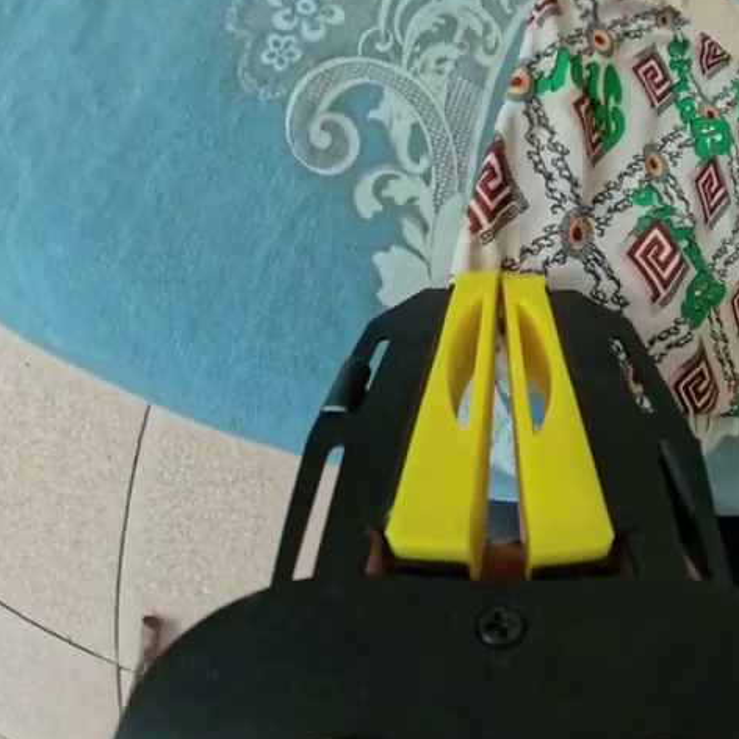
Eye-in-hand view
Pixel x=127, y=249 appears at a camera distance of 17.1 cm.
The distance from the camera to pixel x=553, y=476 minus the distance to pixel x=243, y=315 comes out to -11.4 cm.
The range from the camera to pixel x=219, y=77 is 16.8 cm.
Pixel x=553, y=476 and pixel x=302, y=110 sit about 18.1 cm from each other.
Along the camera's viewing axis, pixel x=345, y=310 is 18.9 cm out.
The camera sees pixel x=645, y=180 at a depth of 19.5 cm.
